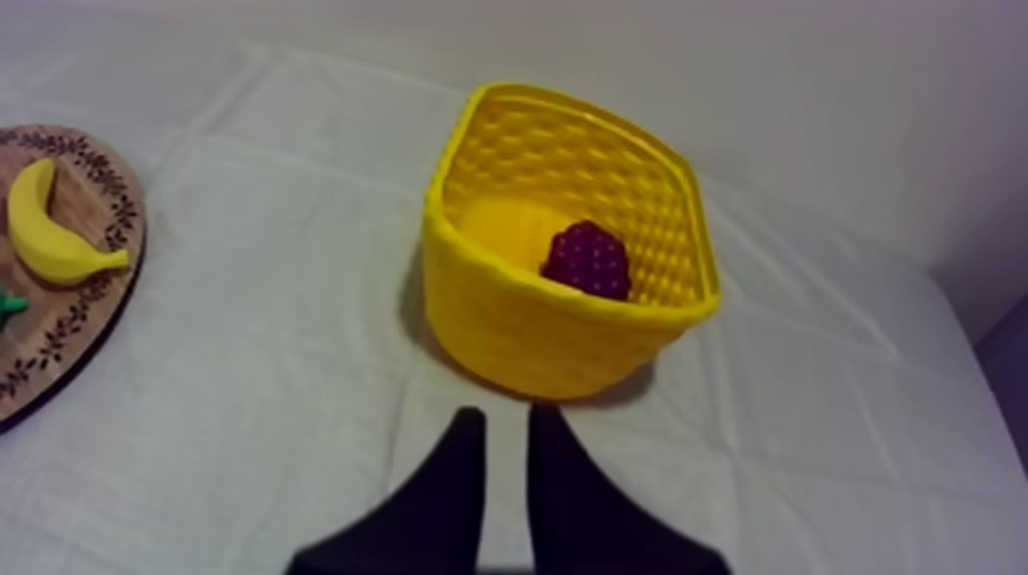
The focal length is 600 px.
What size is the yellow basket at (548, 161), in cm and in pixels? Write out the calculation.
Actual size ~ 16.8 cm
Opposite edges: (427, 197), (712, 313)
Apparent size = sqrt((712 - 427)**2 + (313 - 197)**2) = 308 px
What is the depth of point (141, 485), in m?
0.24
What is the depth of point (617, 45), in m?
0.57
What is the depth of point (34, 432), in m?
0.23
